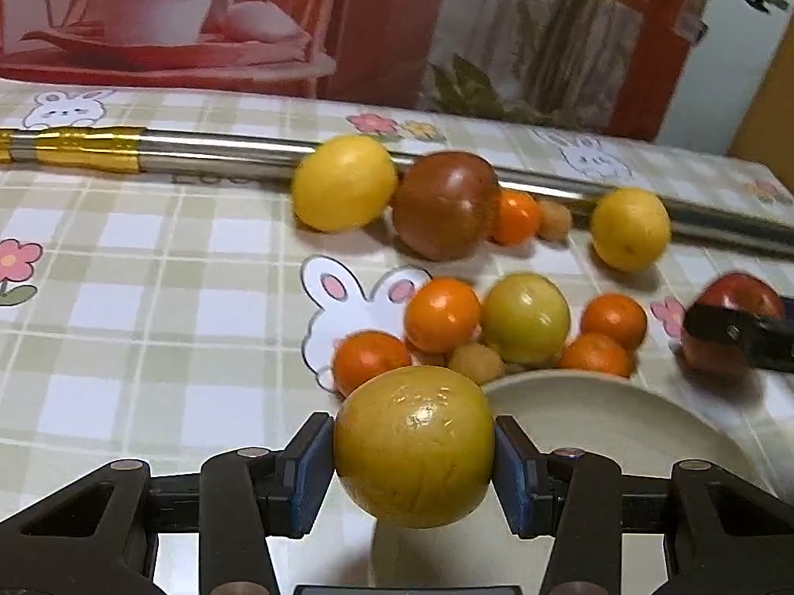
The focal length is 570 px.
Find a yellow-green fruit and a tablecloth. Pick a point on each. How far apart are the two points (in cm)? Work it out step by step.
Yellow-green fruit: at (415, 445), depth ≈ 12.8 cm
Tablecloth: at (35, 371), depth ≈ 21.8 cm
Difference in the image plane ≈ 17.0 cm
Depth difference = 21.8 − 12.8 = 9.0 cm
Straight-line distance = √(difference in the image plane² + depth difference²) = √(17.0² + 9.0²) = 19.2 cm
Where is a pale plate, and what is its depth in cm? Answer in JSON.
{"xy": [637, 425], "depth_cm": 25.2}
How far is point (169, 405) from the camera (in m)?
0.225
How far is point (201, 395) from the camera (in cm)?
23.3
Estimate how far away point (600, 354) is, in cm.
26.6
